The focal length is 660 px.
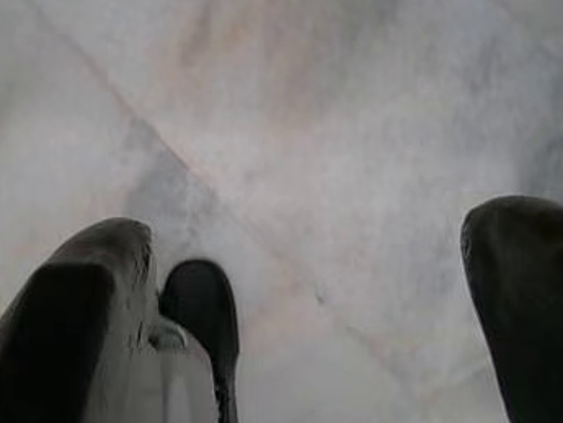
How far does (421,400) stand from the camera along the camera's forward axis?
2.129 feet

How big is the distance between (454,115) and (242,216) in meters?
0.224

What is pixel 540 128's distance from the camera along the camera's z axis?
2.134 ft

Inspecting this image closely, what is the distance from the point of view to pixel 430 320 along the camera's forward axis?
0.649 meters

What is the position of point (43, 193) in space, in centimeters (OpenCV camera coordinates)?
(-24.0, -1.8, 64.7)

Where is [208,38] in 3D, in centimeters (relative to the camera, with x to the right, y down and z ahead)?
(-7.3, -17.2, 65.0)

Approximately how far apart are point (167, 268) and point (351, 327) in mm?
188

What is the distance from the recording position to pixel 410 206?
650 mm

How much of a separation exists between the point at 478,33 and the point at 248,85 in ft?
0.733

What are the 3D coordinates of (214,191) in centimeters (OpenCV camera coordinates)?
(-6.6, -2.0, 64.9)

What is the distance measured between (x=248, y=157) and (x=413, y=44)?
19.1 cm

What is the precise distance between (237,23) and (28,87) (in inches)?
8.69

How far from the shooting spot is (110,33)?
0.649 m

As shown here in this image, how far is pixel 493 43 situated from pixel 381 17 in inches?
4.27

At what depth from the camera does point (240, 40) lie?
650 millimetres

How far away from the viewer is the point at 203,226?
2.130ft

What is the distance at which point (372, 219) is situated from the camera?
2.130ft

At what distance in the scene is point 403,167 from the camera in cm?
64.9
